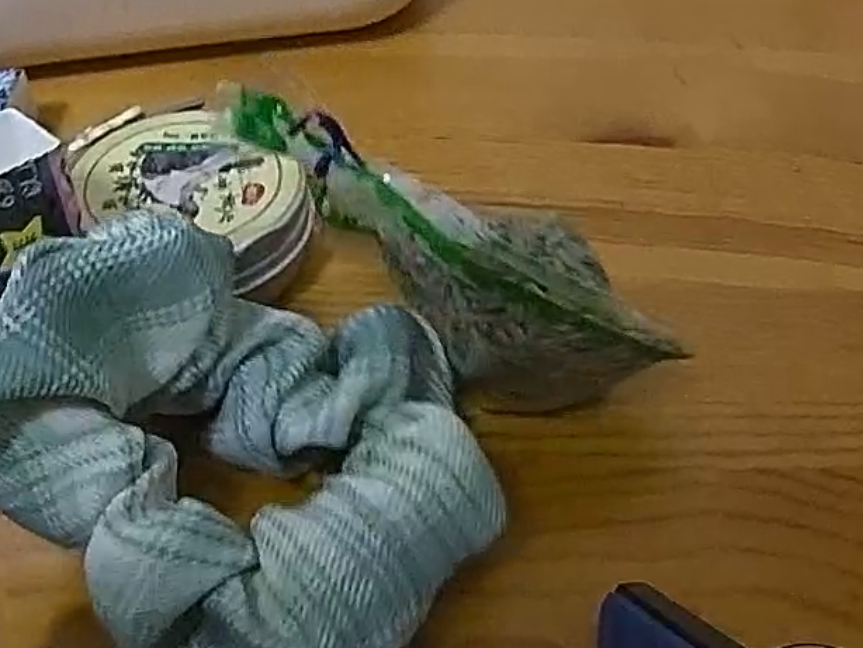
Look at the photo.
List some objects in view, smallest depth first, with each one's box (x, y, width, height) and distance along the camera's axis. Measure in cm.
- green mesh bag: [218, 87, 468, 325]; 17.5 cm
- round tin: [70, 108, 248, 189]; 22.3 cm

